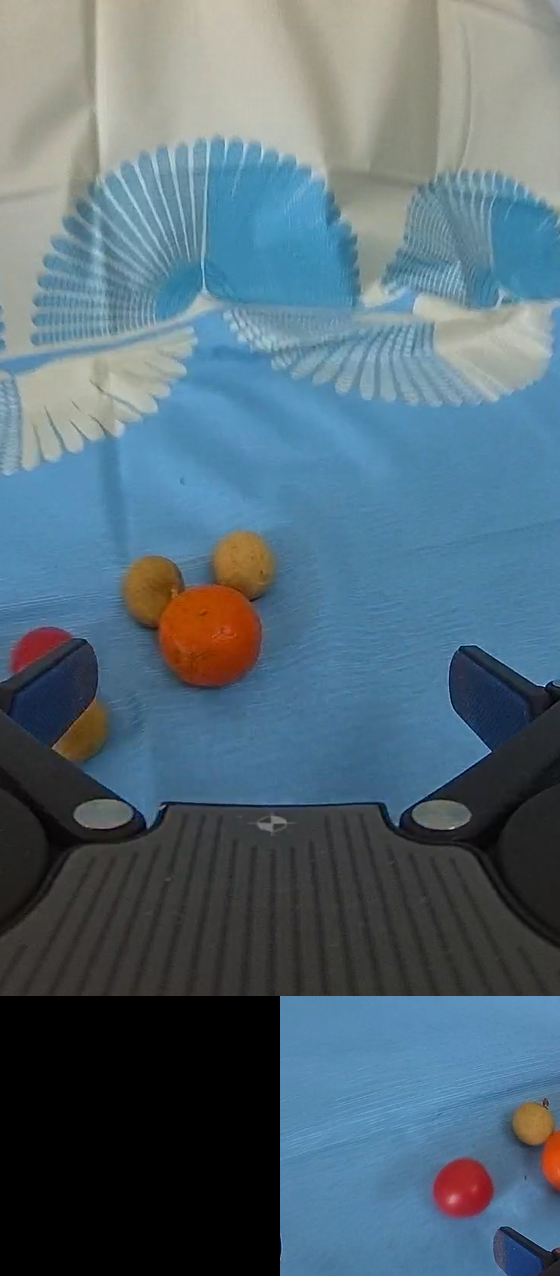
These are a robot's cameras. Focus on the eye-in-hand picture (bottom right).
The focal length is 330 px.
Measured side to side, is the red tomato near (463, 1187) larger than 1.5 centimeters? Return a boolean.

true

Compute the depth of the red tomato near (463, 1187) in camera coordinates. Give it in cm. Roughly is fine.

16 centimeters

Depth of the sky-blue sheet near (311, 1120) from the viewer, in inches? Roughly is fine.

8 inches

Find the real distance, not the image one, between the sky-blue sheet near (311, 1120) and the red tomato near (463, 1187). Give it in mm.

106 millimeters

